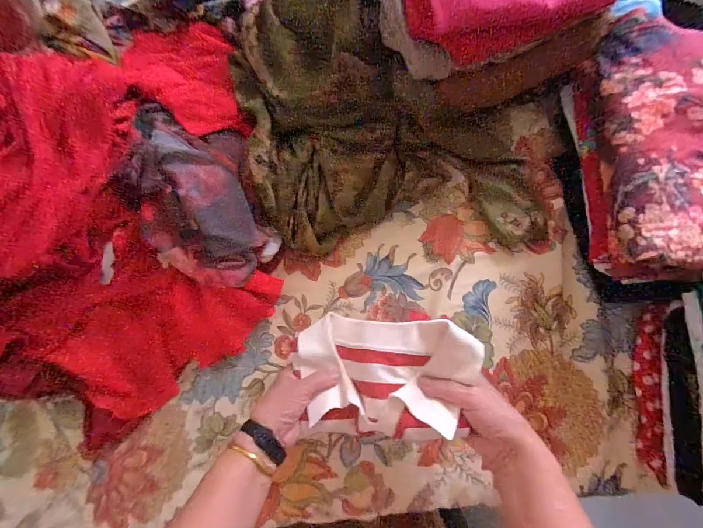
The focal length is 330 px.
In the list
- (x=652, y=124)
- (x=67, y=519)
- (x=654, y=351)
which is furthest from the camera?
(x=67, y=519)

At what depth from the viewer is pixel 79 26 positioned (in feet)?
1.731

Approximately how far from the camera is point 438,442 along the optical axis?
0.477 m

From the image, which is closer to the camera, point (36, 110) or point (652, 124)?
point (652, 124)

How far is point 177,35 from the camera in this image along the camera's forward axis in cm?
55.2

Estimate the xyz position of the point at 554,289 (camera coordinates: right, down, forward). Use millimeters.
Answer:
(298, 37, 487)

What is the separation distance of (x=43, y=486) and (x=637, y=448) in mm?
853

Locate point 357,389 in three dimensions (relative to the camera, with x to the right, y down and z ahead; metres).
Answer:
(0.007, 0.163, 0.431)

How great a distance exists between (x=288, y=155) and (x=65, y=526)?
657 millimetres

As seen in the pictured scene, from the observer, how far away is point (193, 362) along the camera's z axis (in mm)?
510

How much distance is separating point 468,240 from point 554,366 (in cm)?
21.7

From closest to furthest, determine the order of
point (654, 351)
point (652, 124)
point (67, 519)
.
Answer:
point (652, 124)
point (654, 351)
point (67, 519)

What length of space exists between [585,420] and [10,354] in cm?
85.3

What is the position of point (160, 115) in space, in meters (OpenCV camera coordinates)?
(-0.280, -0.217, 0.485)

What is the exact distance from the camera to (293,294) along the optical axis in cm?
52.2

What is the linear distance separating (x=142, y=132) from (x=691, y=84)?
0.712 m

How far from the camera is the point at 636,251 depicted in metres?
0.379

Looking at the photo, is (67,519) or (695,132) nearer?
(695,132)

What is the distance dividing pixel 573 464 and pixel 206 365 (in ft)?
1.786

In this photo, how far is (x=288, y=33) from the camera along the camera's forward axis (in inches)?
18.67

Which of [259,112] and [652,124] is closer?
[652,124]

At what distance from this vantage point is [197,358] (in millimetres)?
509

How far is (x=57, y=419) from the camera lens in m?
0.521
